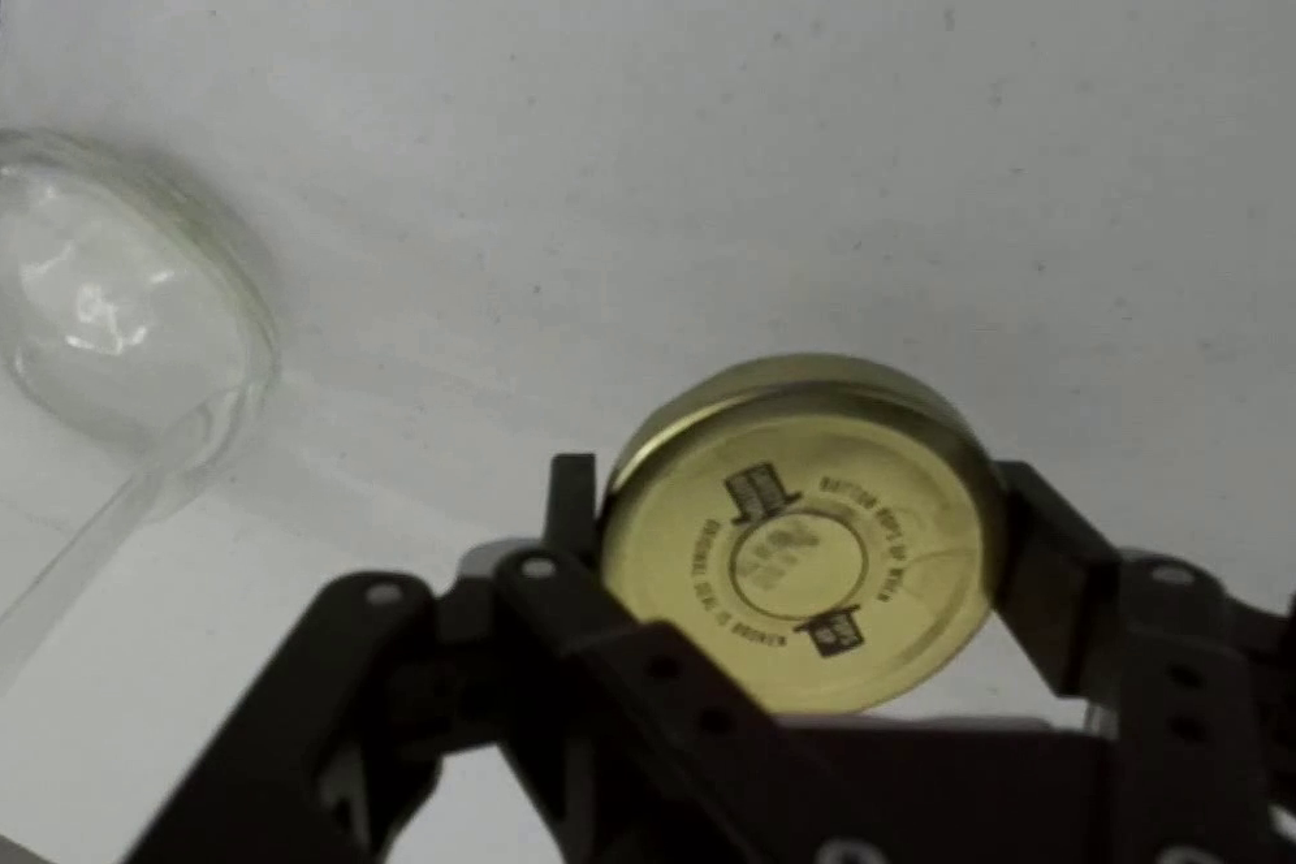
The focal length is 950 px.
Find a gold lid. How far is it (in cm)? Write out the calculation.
Location: (804, 504)
Endpoints: (656, 412), (972, 635)
Size in pixels = sqrt((972 - 656)**2 + (635 - 412)**2) = 387 px
Real size ~ 6.2 cm
Depth = focal length * real size / size in pixels = 950 * 6.2 / 387 = 15.2 cm
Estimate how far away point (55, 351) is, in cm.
23.2
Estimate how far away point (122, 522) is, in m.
0.26
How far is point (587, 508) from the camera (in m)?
0.14
